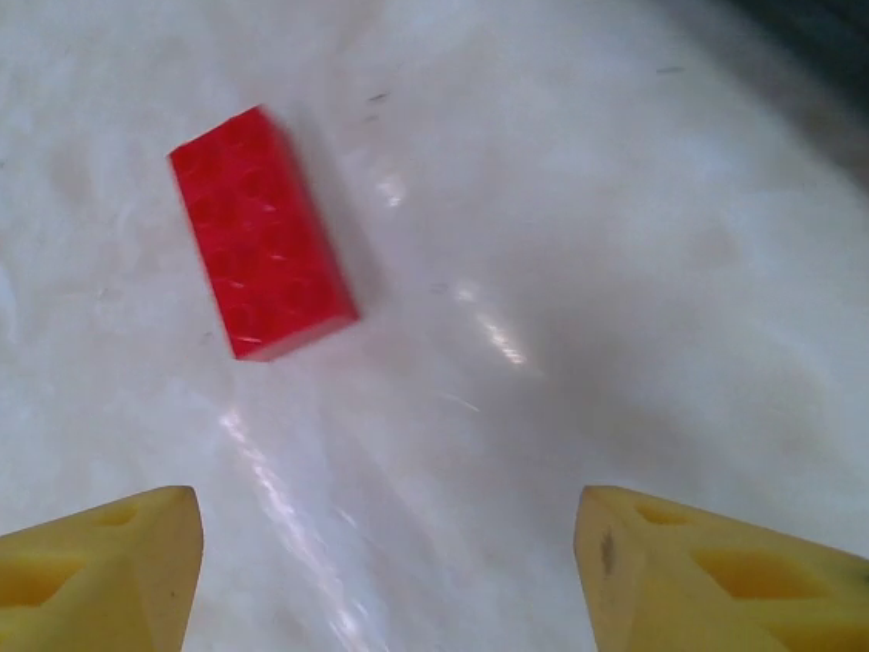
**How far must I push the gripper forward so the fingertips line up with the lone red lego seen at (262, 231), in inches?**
Something like 3.1 in.

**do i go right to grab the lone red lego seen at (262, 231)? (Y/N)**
N

